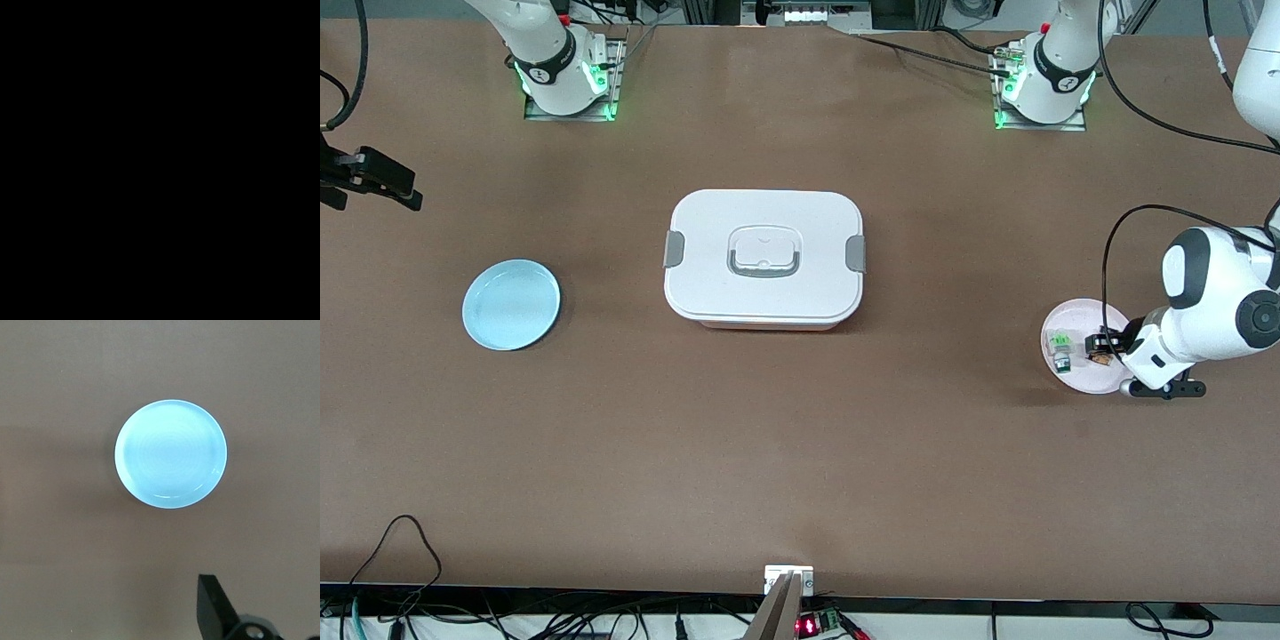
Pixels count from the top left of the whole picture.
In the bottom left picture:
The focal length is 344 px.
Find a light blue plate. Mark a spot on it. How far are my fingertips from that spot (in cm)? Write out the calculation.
Where the fingertips would meet: at (100, 581), depth ≈ 16.4 cm
Light blue plate: at (170, 455), depth ≈ 58.3 cm
Ahead = object depth - fingertip depth = 58.3 - 16.4 = 41.9 cm
Right of the fingertips ≈ 9.2 cm
Down from the fingertips ≈ -6.3 cm
Straight-line distance = √(ahead² + right² + down²) = √(41.9² + 9.2² + (-6.3)²) = 43.4 cm
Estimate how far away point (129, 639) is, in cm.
66.5
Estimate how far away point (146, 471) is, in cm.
58.9
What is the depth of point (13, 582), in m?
0.652
